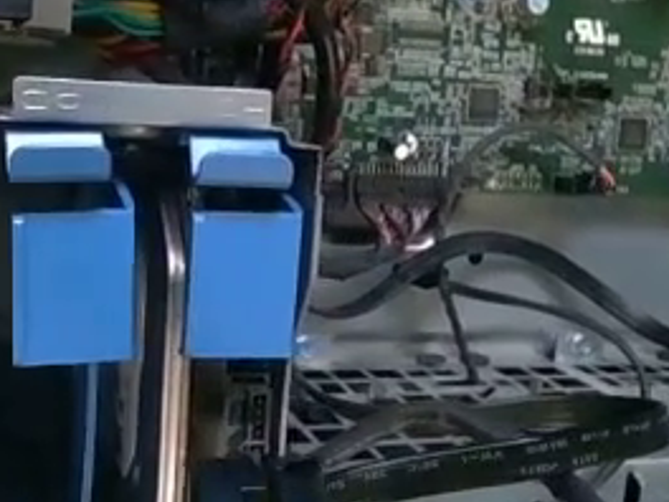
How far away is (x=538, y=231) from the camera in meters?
0.368

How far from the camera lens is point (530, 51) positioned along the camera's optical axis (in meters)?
0.341

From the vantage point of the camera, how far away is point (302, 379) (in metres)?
0.322

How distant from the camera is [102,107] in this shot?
0.527 ft

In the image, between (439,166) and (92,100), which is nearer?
(92,100)

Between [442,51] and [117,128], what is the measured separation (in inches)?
7.20

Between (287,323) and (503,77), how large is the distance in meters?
0.186

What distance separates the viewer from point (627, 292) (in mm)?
388

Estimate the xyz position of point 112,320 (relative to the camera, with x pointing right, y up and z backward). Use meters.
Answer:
(-0.037, -0.012, -0.167)

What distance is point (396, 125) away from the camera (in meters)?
0.328

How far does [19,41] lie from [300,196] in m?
0.084

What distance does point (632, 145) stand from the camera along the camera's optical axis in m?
0.362

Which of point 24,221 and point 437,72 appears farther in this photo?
point 437,72

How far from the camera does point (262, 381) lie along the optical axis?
0.185 m

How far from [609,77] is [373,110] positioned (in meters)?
0.087

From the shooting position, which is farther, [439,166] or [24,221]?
[439,166]

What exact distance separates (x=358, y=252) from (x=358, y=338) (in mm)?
34

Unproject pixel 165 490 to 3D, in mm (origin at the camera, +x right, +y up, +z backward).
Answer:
(-31, -44, -184)

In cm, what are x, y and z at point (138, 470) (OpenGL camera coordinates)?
(-3.8, -4.2, -19.2)

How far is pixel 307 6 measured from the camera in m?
0.237

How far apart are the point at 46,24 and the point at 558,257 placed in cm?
22.0
